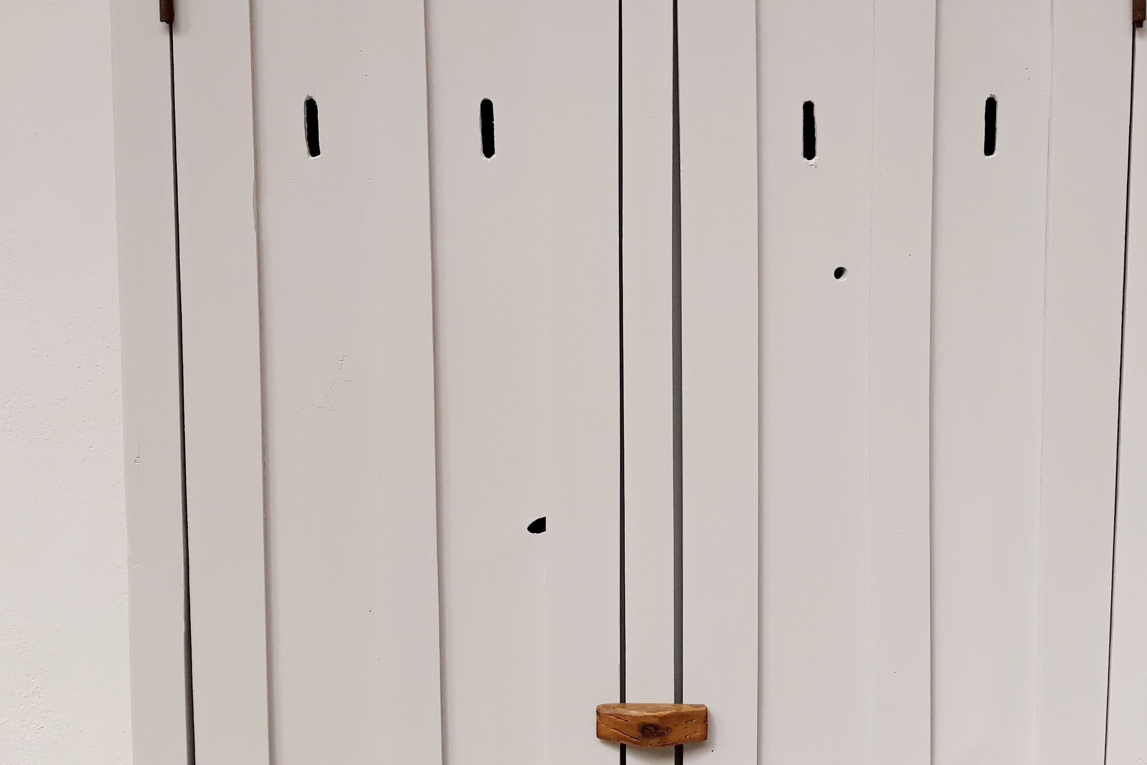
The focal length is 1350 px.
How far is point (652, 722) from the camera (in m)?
1.298
